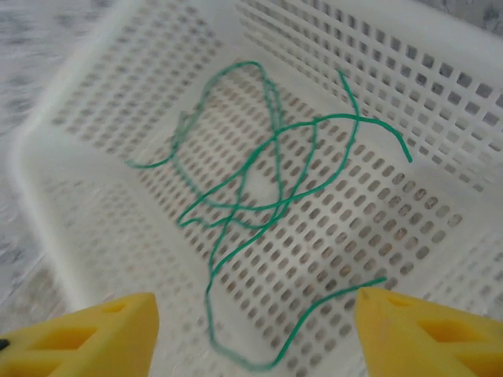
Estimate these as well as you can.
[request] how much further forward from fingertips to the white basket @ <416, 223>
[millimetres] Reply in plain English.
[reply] Ignoring sideways offset, the white basket @ <416, 223> is ahead of the fingertips along the approach axis by 121 millimetres.
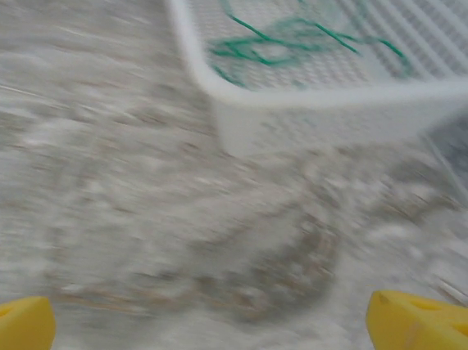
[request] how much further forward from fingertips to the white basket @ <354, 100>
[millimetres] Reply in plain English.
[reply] Ignoring sideways offset, the white basket @ <354, 100> is ahead of the fingertips along the approach axis by 117 millimetres.
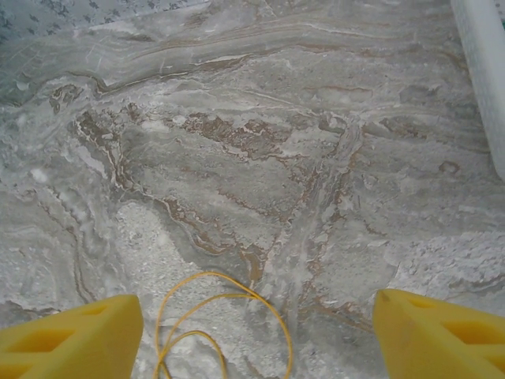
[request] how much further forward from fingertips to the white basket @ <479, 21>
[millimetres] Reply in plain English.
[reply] Ignoring sideways offset, the white basket @ <479, 21> is ahead of the fingertips along the approach axis by 128 millimetres.
